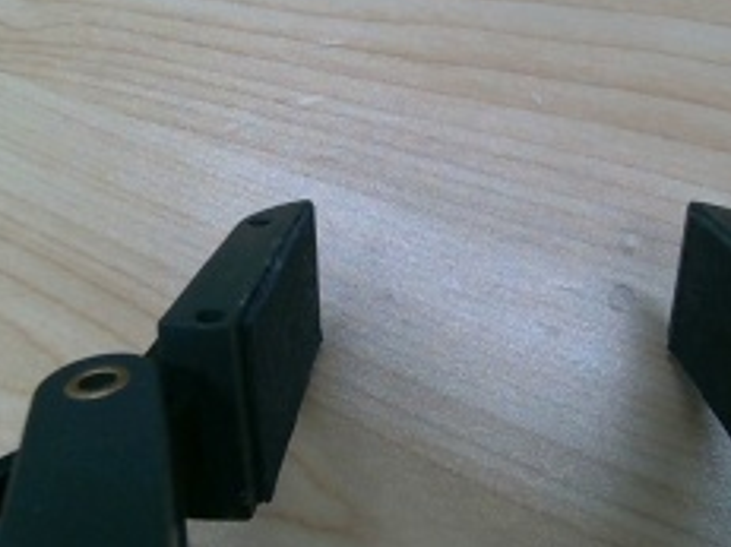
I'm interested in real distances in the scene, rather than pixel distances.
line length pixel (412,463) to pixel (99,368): 5 cm
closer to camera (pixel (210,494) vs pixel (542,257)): pixel (210,494)
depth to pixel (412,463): 10 cm
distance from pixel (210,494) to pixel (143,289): 6 cm
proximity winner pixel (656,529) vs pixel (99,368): pixel (99,368)
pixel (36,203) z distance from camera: 13 cm
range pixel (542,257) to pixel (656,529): 5 cm
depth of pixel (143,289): 12 cm
